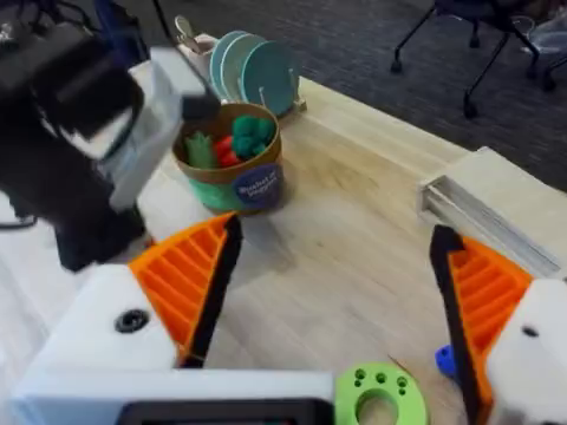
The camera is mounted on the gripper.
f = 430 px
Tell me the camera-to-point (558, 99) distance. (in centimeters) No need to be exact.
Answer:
Approximately 196 cm
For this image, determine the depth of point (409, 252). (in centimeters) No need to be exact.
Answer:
Approximately 50 cm
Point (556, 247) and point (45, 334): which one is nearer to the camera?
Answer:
Point (556, 247)
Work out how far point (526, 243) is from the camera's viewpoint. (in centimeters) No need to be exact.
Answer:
Approximately 42 cm
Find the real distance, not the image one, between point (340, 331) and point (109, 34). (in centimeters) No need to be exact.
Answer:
Approximately 221 cm
